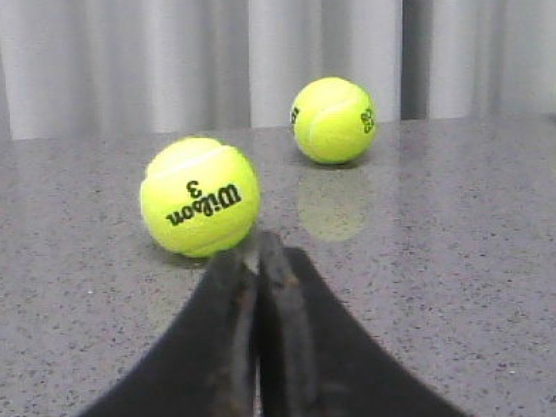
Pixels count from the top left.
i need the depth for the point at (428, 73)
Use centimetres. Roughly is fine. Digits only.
69
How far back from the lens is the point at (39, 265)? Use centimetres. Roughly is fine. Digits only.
41
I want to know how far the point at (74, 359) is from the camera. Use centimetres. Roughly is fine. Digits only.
32
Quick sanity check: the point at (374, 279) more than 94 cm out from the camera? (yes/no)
No
